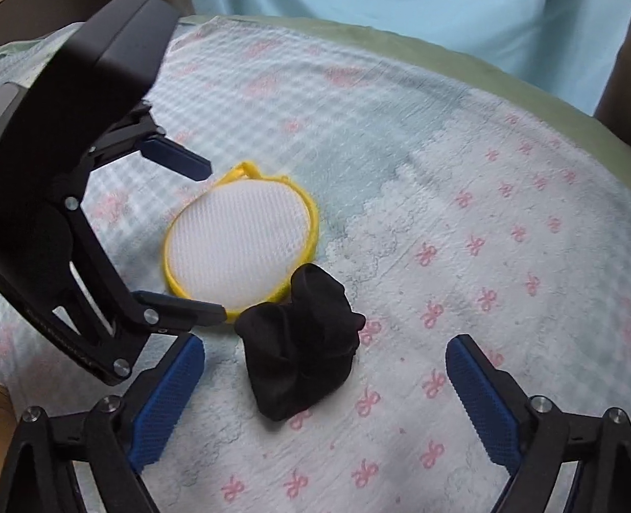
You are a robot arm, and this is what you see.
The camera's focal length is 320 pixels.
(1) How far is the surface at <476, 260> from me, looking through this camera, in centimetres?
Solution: It's roughly 17.9 cm from the lens.
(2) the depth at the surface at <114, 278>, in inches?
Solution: Its depth is about 4.3 in.
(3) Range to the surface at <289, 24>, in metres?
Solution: Close to 0.407 m.
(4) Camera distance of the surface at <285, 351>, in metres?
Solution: Approximately 0.141 m.
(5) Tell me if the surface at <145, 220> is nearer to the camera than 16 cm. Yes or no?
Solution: no
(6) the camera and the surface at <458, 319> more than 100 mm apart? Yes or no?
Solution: yes
